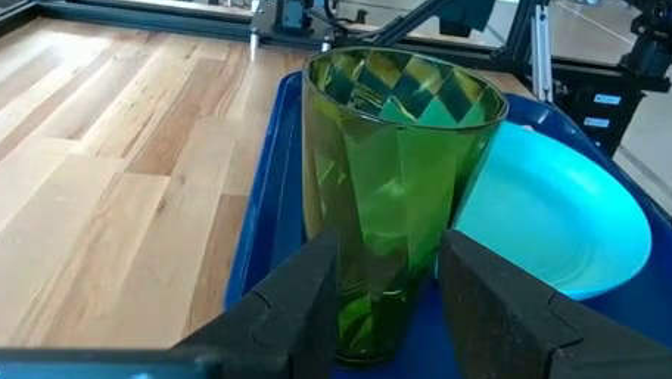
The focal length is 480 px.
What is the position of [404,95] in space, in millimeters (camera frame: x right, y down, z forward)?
(35, -49, 242)

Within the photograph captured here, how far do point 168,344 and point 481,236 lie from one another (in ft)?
0.801

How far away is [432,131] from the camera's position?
178 mm

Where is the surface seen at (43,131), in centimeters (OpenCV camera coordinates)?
(-26.8, -5.3, 44.1)

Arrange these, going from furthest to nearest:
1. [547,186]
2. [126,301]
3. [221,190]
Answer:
1. [547,186]
2. [221,190]
3. [126,301]

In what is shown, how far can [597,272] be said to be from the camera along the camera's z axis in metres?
0.339

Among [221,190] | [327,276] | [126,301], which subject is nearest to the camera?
[327,276]

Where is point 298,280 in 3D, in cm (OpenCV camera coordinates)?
(-0.6, 1.5, 7.9)

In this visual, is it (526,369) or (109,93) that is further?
(109,93)

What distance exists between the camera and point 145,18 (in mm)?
708

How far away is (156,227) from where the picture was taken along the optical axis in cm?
35.5

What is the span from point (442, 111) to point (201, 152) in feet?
0.911

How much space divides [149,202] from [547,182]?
14.10 inches

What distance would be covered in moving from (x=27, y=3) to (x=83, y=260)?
0.551 metres

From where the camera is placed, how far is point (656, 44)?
76.3 cm

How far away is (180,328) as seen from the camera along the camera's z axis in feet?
0.936

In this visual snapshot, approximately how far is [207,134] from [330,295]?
415mm

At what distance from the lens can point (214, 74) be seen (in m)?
0.605

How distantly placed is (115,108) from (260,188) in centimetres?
22.0

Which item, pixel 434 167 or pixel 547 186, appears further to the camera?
pixel 547 186

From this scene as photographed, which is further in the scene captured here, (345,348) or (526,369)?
(345,348)

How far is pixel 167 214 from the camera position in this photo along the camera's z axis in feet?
1.210

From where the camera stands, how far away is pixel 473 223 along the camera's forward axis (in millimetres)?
400
